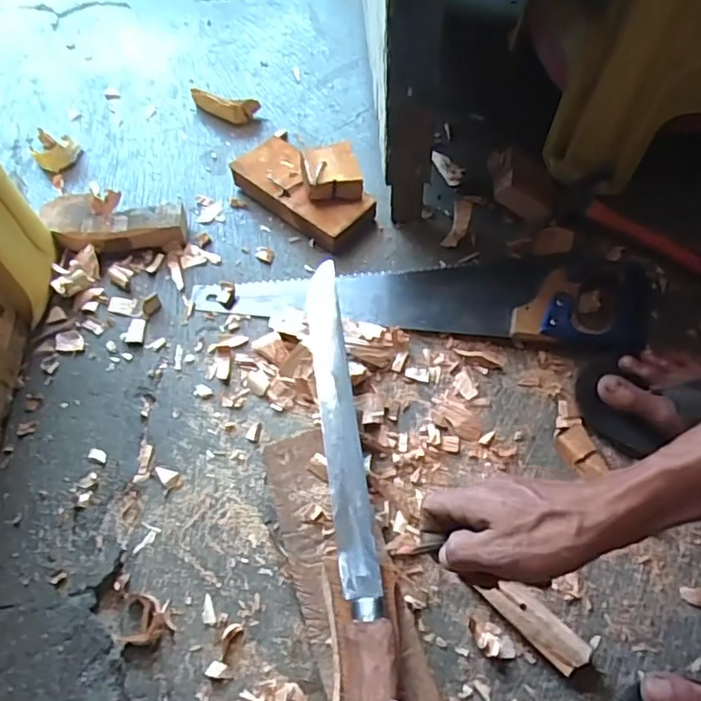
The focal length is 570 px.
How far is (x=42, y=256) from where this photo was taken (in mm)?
627

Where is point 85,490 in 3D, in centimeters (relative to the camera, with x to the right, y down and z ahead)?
(-25.0, 13.2, 53.7)

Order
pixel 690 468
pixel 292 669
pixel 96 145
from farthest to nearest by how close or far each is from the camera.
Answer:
1. pixel 96 145
2. pixel 292 669
3. pixel 690 468

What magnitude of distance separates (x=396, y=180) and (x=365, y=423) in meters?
0.275

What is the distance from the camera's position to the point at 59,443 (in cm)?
55.9

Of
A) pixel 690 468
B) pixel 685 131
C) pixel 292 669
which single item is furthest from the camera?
pixel 685 131

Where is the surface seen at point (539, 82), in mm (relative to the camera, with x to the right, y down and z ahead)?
(271, -385, 818)

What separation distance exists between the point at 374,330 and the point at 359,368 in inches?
2.11

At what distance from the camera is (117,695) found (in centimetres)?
46.5

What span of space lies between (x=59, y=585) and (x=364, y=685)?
0.286 metres

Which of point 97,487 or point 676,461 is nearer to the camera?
point 676,461

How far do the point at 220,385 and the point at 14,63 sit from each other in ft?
2.135

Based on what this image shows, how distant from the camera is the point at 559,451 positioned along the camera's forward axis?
0.548 metres

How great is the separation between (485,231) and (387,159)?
151 millimetres

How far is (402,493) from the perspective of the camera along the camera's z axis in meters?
0.531

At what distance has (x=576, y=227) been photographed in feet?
2.190

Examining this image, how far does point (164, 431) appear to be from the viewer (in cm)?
56.6

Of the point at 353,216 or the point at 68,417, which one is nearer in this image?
the point at 68,417

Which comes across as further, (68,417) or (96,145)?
(96,145)

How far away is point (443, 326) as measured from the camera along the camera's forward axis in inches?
24.09

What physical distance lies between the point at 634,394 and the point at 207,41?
0.780m

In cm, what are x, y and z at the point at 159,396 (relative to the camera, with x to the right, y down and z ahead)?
(-19.6, 4.7, 58.5)

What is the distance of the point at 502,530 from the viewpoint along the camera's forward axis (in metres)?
0.358
